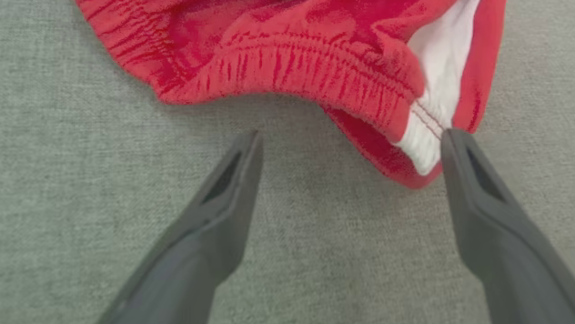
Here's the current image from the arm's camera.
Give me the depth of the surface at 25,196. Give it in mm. 138 mm.
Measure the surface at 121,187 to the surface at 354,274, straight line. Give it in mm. 79 mm.
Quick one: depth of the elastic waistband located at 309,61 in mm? 126 mm.
